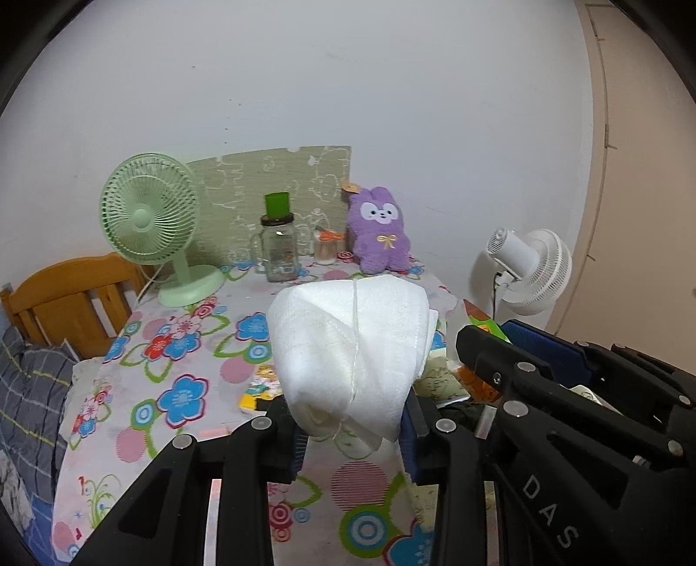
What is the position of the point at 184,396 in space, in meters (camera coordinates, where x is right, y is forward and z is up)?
(-0.229, 0.301, -0.126)

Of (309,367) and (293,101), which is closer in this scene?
(309,367)

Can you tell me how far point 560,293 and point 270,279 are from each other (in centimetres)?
75.8

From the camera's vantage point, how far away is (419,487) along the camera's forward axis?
175mm

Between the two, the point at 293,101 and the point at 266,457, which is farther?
the point at 293,101

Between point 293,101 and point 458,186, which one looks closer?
point 293,101

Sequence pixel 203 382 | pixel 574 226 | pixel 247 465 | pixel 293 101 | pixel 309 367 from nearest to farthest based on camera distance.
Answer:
pixel 247 465 < pixel 309 367 < pixel 203 382 < pixel 293 101 < pixel 574 226

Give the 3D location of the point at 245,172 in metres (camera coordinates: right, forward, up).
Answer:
(-0.252, 0.547, 0.315)

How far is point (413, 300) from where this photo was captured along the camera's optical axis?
112 millimetres

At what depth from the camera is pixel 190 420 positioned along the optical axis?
271mm

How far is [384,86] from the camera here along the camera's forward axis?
1.629 feet

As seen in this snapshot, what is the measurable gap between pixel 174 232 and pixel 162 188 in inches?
3.32

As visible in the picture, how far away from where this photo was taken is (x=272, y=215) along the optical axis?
0.501 m

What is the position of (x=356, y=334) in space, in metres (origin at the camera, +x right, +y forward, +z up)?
(0.002, 0.099, -0.011)

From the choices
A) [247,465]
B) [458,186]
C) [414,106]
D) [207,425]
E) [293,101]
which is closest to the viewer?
[247,465]

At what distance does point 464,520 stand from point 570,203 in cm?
129.3

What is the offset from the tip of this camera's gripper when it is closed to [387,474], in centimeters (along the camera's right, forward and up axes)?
(3.8, 10.2, -13.9)

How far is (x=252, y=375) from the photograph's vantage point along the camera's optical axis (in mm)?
346

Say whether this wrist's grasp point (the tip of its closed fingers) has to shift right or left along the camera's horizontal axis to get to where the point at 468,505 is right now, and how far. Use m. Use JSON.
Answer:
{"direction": "right", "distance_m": 0.026}

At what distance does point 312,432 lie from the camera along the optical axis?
0.081m

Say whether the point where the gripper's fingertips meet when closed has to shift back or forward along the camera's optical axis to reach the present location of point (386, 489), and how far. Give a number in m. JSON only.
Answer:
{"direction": "forward", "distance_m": 0.088}

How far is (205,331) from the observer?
421 millimetres

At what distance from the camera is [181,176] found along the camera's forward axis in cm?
34.4

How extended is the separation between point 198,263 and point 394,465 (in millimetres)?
660

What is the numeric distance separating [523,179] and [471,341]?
0.923m

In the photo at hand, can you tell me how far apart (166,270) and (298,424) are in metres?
0.733

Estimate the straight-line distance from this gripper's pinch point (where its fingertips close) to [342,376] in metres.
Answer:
0.048
